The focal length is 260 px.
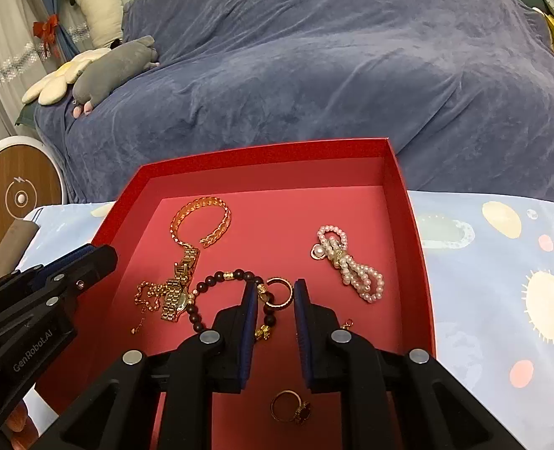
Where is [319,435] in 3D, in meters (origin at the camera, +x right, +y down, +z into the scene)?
(0.024, 0.116, 0.105)

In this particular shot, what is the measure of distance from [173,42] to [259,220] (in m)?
1.187

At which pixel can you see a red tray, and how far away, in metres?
[266, 158], 0.212 metres

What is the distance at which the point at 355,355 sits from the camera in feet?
0.222

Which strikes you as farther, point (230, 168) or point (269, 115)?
point (269, 115)

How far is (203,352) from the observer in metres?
0.070

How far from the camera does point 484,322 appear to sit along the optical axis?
4.69 inches

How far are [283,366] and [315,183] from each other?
152mm

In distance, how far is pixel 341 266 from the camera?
0.525 feet

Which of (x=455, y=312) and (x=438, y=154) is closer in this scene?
(x=455, y=312)

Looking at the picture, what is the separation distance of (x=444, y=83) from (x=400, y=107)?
0.448ft

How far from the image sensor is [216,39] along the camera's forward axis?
80.1cm

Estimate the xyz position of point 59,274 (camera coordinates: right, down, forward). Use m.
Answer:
(-0.114, 0.027, 0.097)

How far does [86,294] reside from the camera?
0.537 ft

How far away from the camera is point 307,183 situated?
8.83 inches

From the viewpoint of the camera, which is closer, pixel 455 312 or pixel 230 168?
pixel 455 312

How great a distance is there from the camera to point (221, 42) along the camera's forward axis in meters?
0.789

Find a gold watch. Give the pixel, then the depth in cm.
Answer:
[175, 290], 18.0 cm

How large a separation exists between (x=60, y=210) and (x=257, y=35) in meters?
0.822
